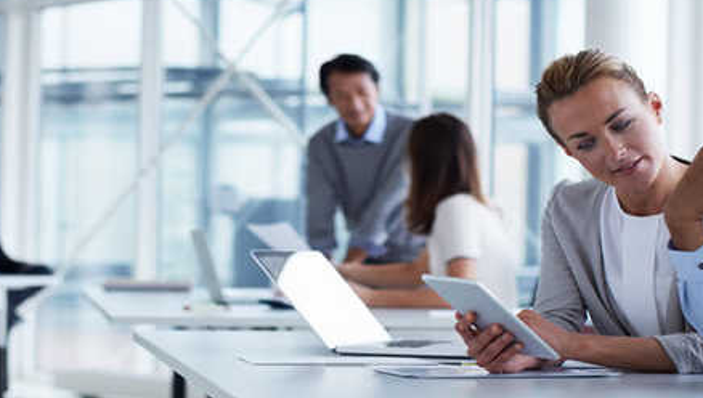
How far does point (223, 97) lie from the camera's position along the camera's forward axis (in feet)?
25.6

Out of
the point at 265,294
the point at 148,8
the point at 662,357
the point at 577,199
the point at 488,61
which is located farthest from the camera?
the point at 148,8

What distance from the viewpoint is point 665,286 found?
2.41 m

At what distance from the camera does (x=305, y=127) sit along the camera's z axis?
24.3 ft

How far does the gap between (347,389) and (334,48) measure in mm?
5723

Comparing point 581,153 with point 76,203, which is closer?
point 581,153

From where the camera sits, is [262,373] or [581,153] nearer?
[262,373]

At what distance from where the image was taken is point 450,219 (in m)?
3.65

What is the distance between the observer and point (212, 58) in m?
7.81

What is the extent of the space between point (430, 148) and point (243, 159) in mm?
4030

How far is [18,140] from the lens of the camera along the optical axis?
8.67 metres

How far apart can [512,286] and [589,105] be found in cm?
159

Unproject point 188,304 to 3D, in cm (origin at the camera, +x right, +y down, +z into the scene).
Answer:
(-49, 31, 391)

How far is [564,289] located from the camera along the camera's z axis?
2569mm

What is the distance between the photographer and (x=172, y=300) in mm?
4133

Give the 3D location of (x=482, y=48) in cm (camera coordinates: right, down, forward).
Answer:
(66, -75, 670)

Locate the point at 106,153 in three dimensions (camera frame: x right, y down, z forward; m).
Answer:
(-1.55, -0.29, 8.33)

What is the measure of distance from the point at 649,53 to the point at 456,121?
2.29 m

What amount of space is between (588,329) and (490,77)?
13.8ft

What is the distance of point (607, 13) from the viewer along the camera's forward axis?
5.70 m

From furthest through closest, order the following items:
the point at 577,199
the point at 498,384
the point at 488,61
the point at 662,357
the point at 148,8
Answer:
the point at 148,8, the point at 488,61, the point at 577,199, the point at 662,357, the point at 498,384

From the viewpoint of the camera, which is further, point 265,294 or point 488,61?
point 488,61

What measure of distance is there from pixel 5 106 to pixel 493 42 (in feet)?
11.6
